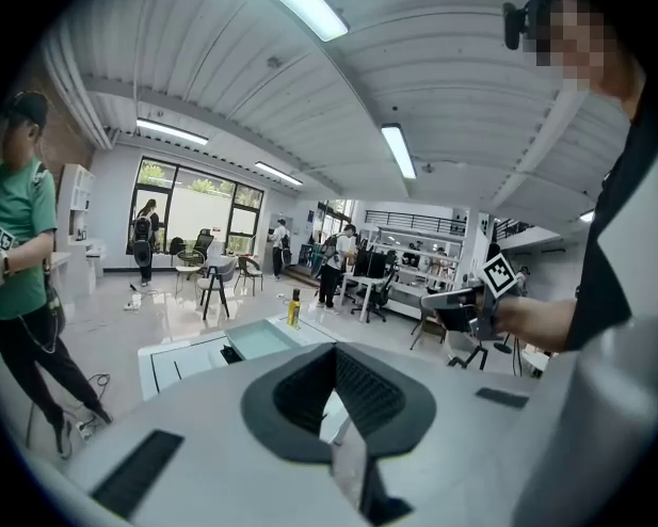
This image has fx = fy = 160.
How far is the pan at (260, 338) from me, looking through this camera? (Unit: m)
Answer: 0.47
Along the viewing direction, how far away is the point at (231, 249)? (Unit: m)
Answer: 4.24
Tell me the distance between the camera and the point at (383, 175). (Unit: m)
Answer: 3.00
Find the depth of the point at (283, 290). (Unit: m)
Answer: 3.42
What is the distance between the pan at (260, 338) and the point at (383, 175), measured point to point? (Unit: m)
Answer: 3.53
